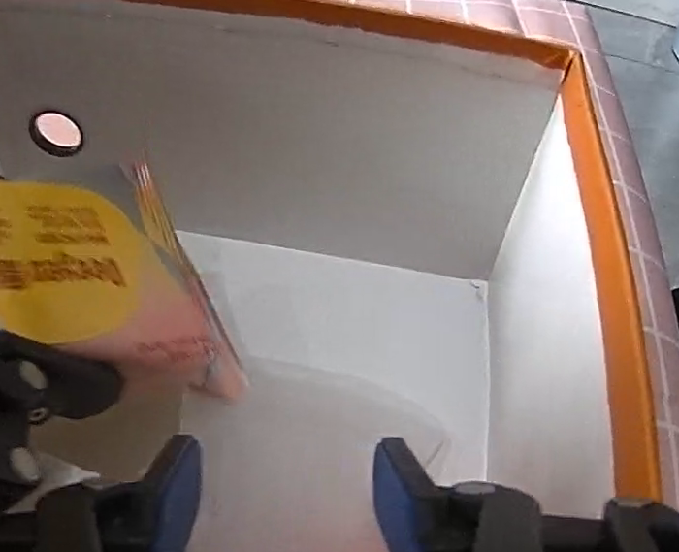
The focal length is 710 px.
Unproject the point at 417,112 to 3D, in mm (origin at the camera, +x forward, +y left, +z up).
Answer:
(239, -26, 54)

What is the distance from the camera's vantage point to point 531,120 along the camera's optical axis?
235 millimetres

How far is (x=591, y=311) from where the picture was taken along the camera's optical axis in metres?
0.175

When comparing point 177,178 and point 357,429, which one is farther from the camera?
point 177,178

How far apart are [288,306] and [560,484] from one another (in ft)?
0.464

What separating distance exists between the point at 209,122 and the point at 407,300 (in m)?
0.104

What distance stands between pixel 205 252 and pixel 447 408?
115 mm

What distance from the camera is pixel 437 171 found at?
257mm

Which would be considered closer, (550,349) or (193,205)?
(550,349)

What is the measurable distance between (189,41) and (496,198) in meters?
0.122

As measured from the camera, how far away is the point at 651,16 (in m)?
1.386

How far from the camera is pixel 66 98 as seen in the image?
249mm

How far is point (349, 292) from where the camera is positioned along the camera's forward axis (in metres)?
0.289

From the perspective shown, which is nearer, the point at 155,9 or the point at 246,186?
the point at 155,9

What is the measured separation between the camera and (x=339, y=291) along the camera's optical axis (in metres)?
0.288

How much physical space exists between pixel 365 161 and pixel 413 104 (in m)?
0.031

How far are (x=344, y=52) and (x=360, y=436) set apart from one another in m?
0.129

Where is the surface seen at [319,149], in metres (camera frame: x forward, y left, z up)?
(0.257, 0.007, 0.045)

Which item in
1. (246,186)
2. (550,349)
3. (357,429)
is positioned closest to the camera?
(550,349)

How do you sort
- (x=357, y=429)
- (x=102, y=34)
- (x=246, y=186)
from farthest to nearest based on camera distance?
(x=246, y=186) → (x=357, y=429) → (x=102, y=34)

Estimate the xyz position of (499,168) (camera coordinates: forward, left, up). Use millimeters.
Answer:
(253, -57, 38)

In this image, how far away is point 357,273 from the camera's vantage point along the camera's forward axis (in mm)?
295

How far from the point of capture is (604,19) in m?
1.360
